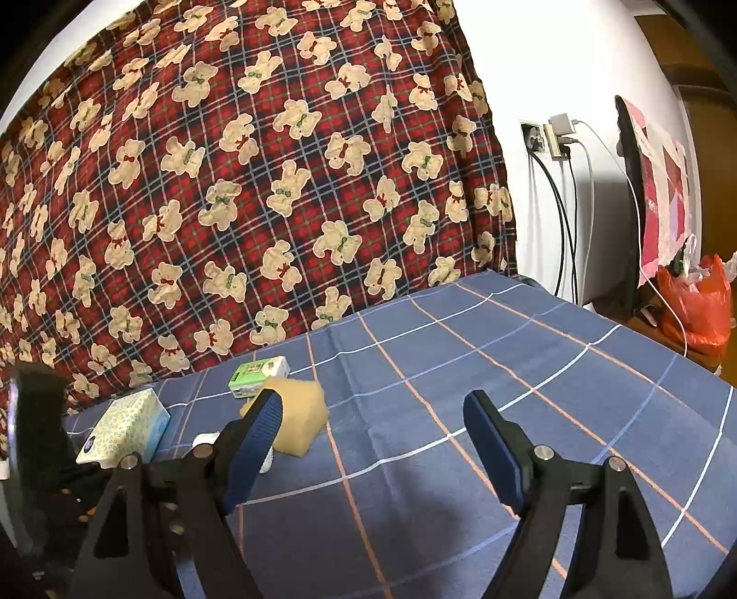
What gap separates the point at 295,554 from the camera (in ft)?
0.434

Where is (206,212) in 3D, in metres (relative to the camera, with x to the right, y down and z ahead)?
(-0.240, -0.152, 0.340)

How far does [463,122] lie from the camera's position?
384 mm

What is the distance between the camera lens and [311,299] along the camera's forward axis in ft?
1.469

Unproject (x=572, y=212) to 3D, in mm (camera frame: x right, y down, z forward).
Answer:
(503, -264, 543)

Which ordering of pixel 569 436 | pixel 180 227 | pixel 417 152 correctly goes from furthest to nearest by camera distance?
pixel 417 152 > pixel 180 227 > pixel 569 436

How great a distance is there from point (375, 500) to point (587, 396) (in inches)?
7.70

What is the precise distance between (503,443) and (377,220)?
1.325 feet

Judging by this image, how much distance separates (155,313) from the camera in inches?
14.03

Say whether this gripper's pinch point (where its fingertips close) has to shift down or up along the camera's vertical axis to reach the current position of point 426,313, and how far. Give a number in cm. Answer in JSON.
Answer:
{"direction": "up", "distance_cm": 4.3}

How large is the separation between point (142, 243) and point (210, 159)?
162mm

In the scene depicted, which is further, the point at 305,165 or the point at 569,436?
the point at 305,165

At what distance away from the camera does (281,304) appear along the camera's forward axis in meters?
0.436

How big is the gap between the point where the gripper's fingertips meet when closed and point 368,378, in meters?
0.178

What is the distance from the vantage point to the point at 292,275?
1.396 ft

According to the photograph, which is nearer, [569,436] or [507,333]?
[569,436]

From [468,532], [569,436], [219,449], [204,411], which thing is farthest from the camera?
[204,411]

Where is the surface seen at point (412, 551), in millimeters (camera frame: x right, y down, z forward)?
(24, 140, 125)

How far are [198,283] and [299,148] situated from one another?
10.02 inches

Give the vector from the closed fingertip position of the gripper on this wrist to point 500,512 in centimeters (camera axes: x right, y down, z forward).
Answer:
(8.0, 8.5, 0.4)

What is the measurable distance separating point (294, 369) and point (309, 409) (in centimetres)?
14.4

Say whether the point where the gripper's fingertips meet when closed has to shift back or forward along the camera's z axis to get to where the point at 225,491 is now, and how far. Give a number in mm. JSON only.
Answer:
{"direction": "back", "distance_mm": 70}

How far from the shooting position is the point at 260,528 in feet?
0.500

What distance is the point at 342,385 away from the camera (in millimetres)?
304

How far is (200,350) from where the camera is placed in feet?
1.355

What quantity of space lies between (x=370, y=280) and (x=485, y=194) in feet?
0.843

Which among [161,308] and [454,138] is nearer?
[161,308]
